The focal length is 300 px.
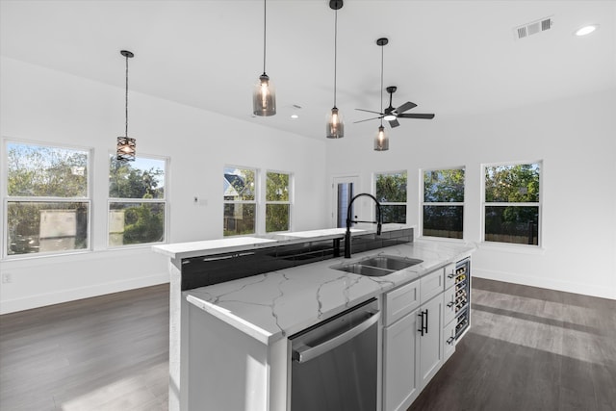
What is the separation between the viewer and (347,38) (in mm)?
2895

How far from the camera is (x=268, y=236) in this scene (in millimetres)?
2061

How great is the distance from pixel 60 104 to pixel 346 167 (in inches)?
209

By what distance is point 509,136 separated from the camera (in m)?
4.95

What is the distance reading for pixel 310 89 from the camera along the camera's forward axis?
4.19 m

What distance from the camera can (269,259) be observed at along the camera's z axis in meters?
1.87

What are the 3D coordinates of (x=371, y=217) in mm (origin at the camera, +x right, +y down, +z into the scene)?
(1448, 265, 6789)

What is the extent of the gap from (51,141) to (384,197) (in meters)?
5.77

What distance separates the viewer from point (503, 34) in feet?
9.14

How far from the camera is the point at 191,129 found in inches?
197

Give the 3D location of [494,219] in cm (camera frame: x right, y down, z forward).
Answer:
(328, 25, 520)

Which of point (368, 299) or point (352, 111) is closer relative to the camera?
point (368, 299)

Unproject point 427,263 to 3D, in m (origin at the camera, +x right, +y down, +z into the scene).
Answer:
(0.86, 0.41, 2.12)

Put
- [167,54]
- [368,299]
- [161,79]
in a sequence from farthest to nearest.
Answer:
1. [161,79]
2. [167,54]
3. [368,299]

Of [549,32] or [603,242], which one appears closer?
[549,32]

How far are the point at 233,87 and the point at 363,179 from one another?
373cm

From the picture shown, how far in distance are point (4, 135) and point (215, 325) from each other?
3.92m

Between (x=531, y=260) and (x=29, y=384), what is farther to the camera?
(x=531, y=260)

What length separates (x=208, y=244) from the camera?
1683 mm

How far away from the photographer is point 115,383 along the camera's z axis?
6.86 ft

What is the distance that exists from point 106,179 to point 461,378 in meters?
4.73

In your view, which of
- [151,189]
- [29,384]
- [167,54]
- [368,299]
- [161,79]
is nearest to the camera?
[368,299]

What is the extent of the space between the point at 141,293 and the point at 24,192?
1.86m
